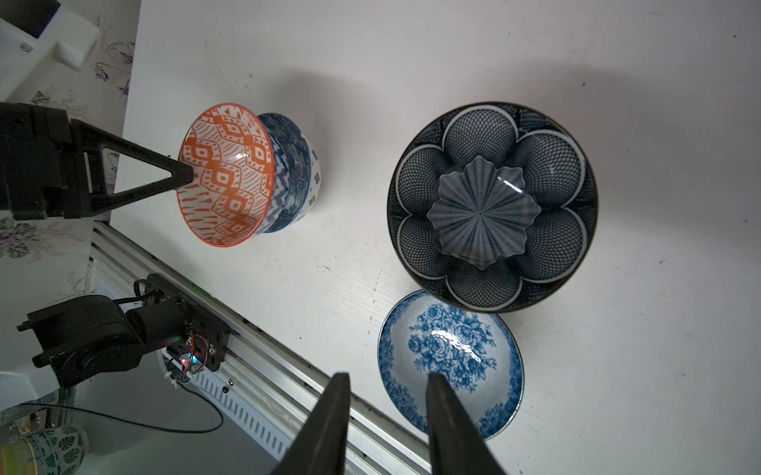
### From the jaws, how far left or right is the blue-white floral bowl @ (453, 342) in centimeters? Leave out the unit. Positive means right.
6.8

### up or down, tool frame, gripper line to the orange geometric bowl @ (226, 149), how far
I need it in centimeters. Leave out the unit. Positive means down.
-4.2

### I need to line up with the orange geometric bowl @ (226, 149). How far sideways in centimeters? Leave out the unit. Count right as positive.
-15.7

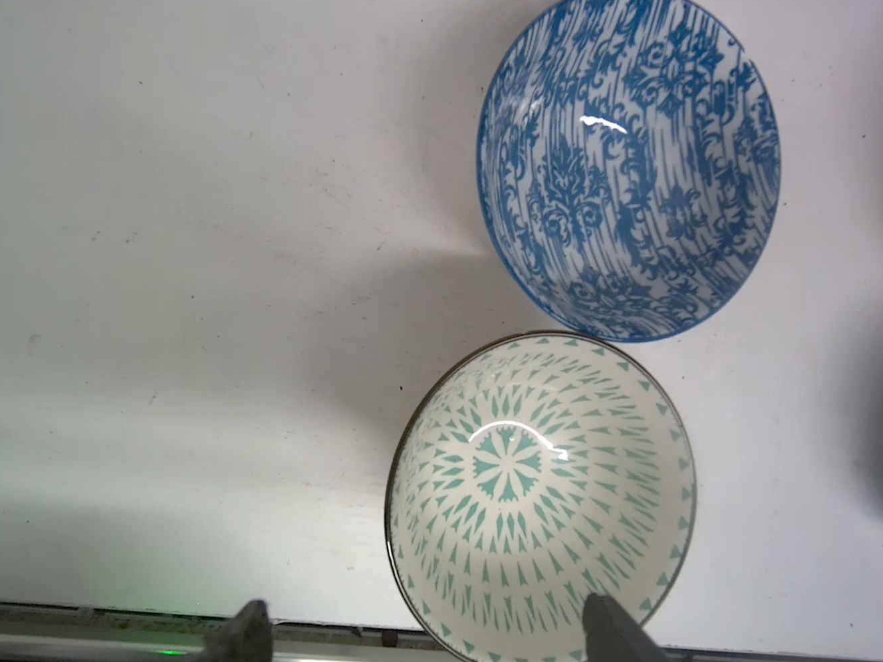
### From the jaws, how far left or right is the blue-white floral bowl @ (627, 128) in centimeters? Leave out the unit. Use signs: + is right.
8.5

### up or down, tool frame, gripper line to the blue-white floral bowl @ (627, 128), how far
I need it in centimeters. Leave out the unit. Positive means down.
-8.5

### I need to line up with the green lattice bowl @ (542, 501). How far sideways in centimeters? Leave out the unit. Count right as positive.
5.2

